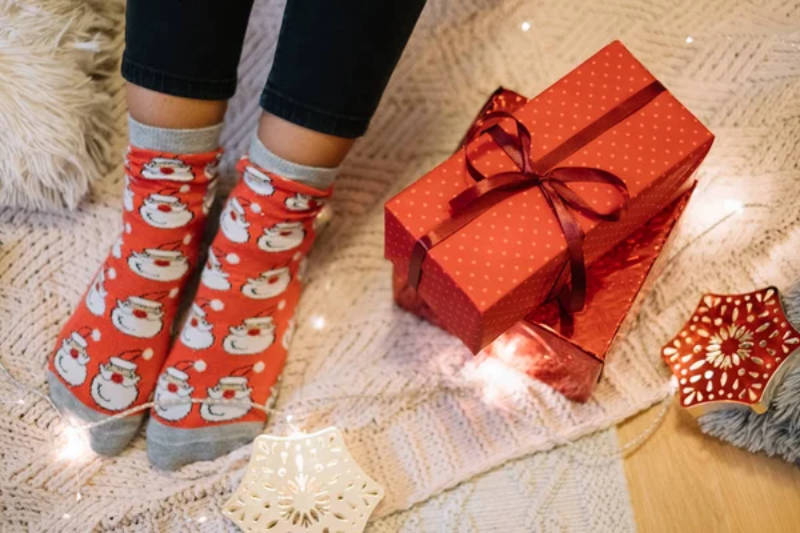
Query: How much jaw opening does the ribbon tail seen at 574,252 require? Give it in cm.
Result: The width across the ribbon tail seen at 574,252 works out to 1.2 cm.
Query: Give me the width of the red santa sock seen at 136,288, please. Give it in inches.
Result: From the image, the width of the red santa sock seen at 136,288 is estimated at 2.8 in.
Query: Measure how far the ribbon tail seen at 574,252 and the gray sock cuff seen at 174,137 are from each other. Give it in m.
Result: The distance of the ribbon tail seen at 574,252 from the gray sock cuff seen at 174,137 is about 0.343 m.
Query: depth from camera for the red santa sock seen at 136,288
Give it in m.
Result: The range from the camera to the red santa sock seen at 136,288 is 1.077 m.
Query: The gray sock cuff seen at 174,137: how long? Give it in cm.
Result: The span of the gray sock cuff seen at 174,137 along its longest direction is 7.5 cm.
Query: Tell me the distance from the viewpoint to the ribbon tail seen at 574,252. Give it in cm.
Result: From where the picture was taken, the ribbon tail seen at 574,252 is about 94.9 cm away.
